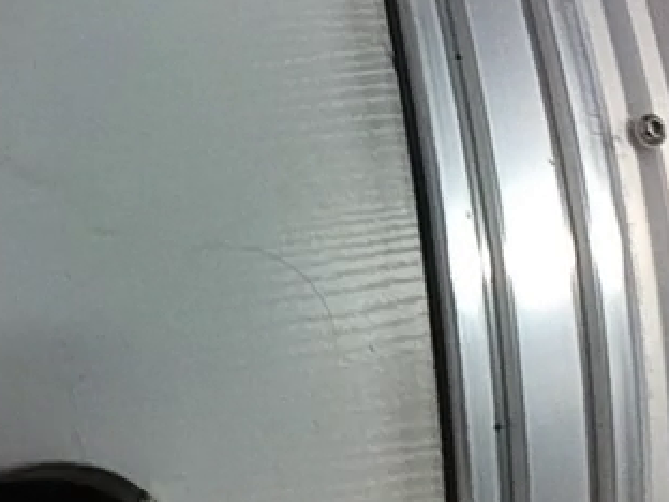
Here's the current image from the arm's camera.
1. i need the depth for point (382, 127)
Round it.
0.23 m
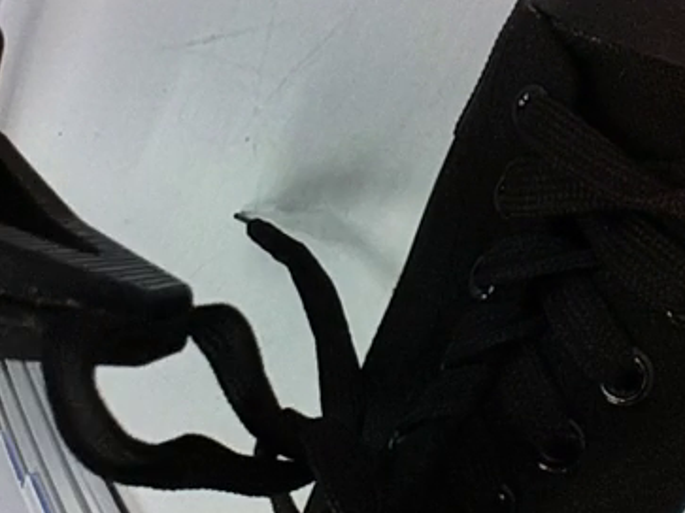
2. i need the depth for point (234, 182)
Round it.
0.24 m
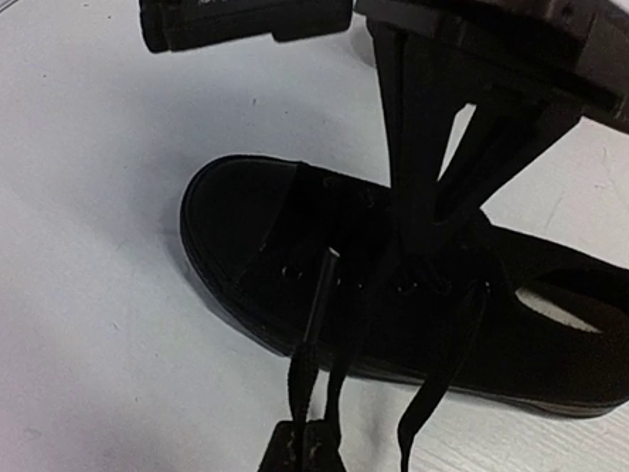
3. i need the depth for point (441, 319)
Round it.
0.20 m
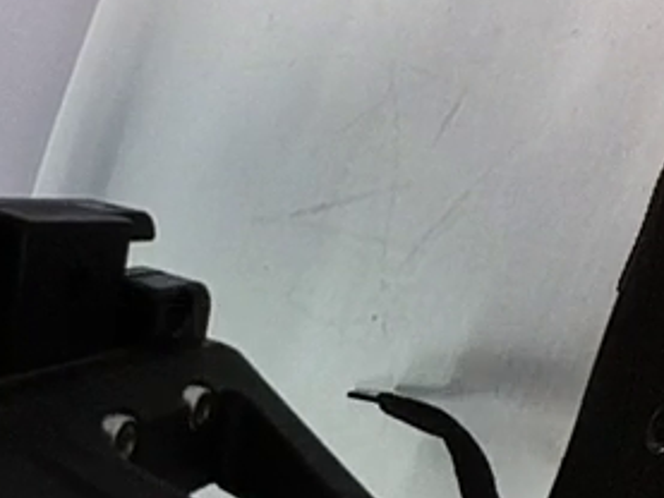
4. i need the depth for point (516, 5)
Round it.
0.25 m
